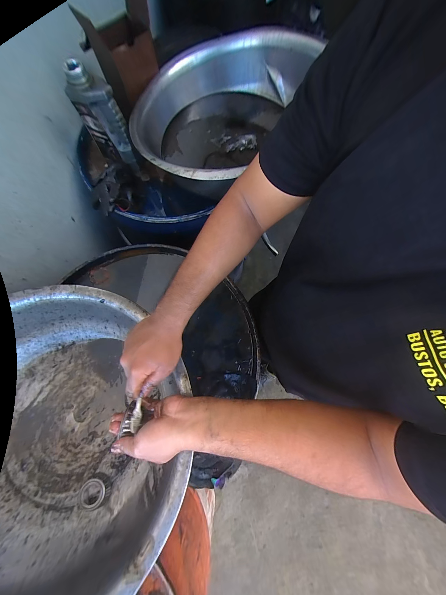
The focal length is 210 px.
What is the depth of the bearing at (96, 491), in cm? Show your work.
Endpoints: (104, 473), (84, 510)
Actual size ≈ 8.2 cm
Apparent size = sqrt((104 - 84)^2 + (510 - 473)^2) = 42 px
Depth = focal length * actual size / apparent size = 210 * 8.2 / 42 = 41.0 cm
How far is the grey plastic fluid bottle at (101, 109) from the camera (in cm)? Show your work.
Endpoints: (69, 58), (138, 175)
Actual size ≈ 34.8 cm
Apparent size = sqrt((138 - 69)^2 + (175 - 58)^2) = 136 px
Depth = focal length * actual size / apparent size = 210 * 34.8 / 136 = 53.7 cm
